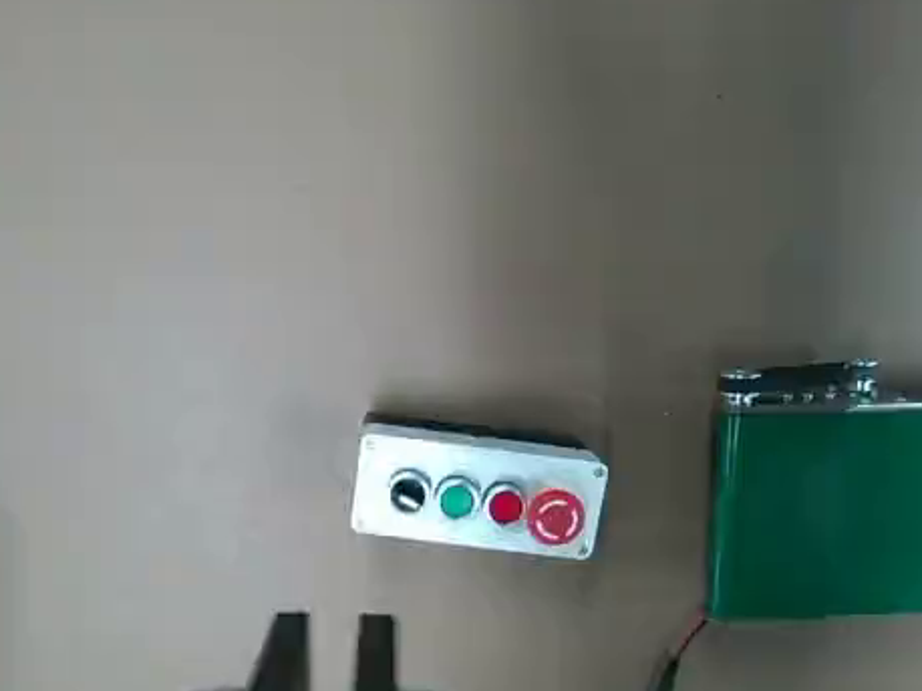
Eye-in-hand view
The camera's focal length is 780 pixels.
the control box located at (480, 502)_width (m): 0.076
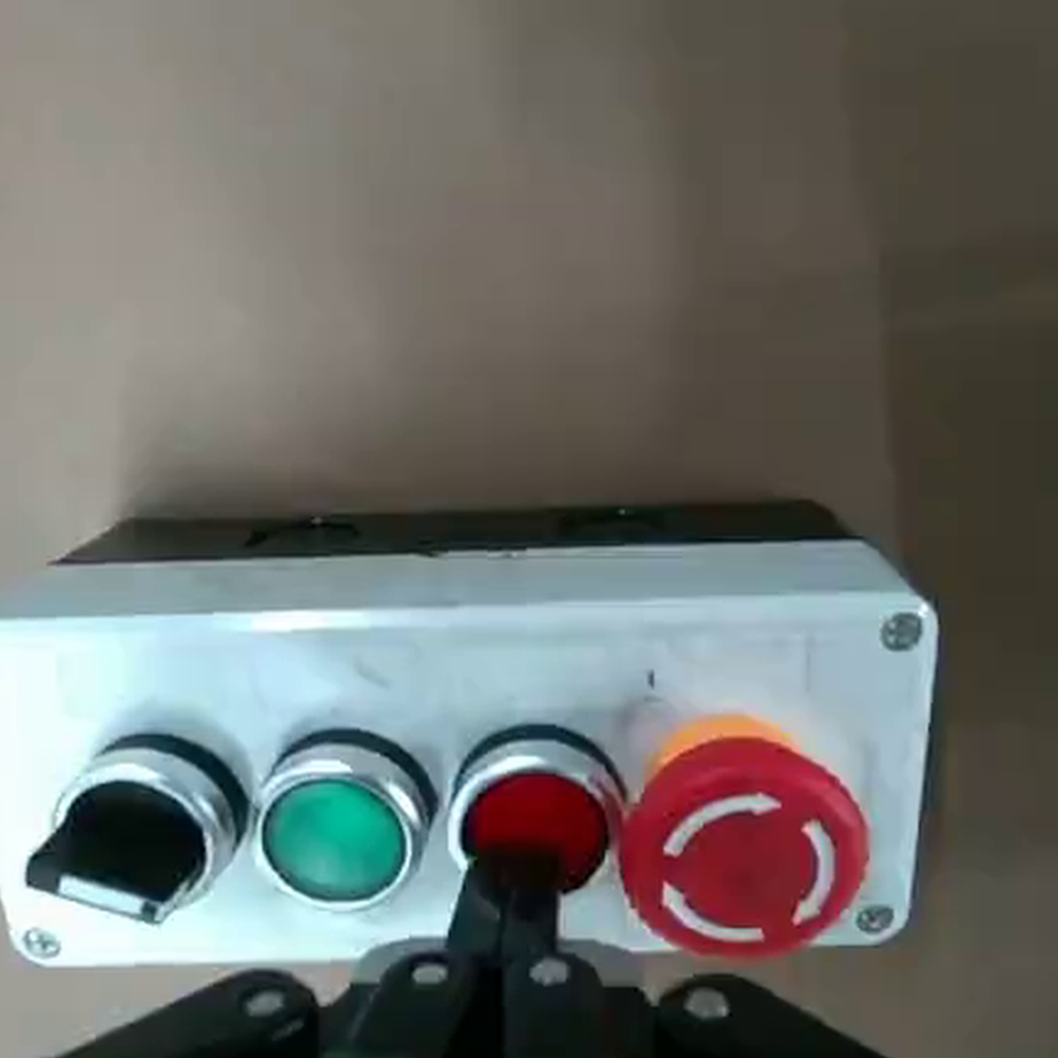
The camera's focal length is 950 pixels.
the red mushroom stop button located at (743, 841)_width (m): 0.039
